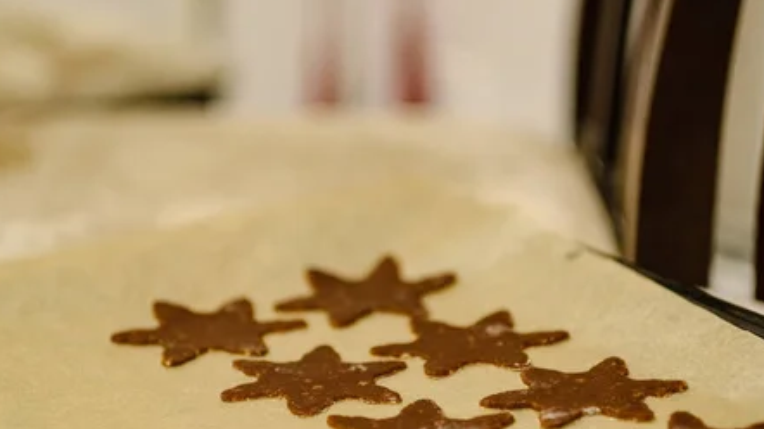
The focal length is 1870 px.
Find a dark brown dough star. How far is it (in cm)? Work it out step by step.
Position in the image: (585, 395)
Endpoints: (483, 398), (687, 388)
Apparent size = √((687 − 483)² + (398 − 388)²) = 204 px
True size ≈ 6.5 cm
Distance from the camera = focal length × true size ÷ apparent size = 1870 × 6.5 ÷ 204 = 59.6 cm
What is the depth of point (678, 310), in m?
0.636
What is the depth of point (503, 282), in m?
0.711
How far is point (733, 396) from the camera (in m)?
0.585
